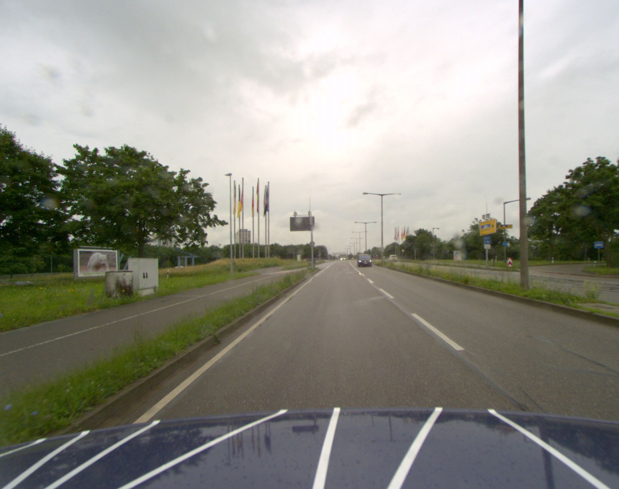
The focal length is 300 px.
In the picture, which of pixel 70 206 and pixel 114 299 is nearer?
pixel 114 299

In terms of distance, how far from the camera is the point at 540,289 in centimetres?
814

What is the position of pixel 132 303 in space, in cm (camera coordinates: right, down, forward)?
(-555, 190, 1012)

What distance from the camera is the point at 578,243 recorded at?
6842 centimetres

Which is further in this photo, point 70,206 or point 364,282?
point 70,206

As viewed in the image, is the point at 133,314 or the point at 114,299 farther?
the point at 114,299

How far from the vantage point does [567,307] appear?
681 centimetres

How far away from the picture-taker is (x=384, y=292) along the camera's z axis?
1258 centimetres

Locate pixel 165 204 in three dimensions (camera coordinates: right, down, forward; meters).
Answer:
(-11.96, -3.29, 27.02)

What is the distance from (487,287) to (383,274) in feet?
42.3

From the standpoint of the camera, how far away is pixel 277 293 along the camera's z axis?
1187 centimetres

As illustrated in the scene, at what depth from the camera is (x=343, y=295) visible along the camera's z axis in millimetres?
12576

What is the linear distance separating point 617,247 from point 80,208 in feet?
195

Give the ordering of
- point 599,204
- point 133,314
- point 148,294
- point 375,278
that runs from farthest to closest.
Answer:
point 599,204 → point 375,278 → point 148,294 → point 133,314

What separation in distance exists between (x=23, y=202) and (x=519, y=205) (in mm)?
34133

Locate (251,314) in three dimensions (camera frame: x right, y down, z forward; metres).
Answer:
(-1.55, 1.96, 8.54)

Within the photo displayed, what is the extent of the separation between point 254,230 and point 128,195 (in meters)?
51.2

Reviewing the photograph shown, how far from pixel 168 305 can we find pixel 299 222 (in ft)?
75.5

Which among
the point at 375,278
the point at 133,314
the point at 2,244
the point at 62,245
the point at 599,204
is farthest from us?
the point at 62,245

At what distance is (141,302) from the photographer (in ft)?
34.7

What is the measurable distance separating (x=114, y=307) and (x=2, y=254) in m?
26.6

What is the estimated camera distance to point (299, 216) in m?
32.4

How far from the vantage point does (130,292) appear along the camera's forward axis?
10.4 meters
